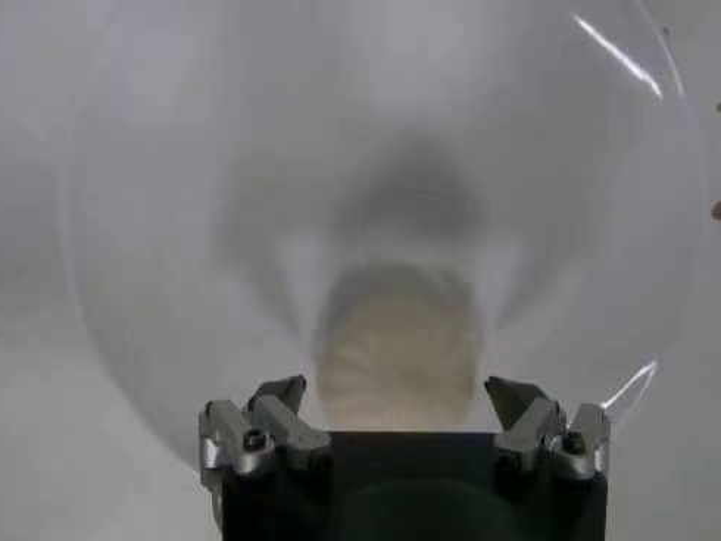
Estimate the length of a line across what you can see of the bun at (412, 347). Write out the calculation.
Physical size ≈ 8.6 cm
Opposite edges: (318, 346), (479, 349)
Apparent size = √((479 - 318)² + (349 - 346)²) = 161 px
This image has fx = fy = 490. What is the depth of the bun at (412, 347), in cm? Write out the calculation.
Depth = focal length · physical size / apparent size = 490 · 8.6 / 161 = 26.2 cm
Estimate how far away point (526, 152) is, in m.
0.259
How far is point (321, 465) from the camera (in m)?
0.148
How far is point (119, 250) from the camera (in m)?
0.238
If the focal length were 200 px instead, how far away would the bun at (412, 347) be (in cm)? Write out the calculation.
Depth = focal length · physical size / apparent size = 200 · 8.6 / 161 = 10.7 cm
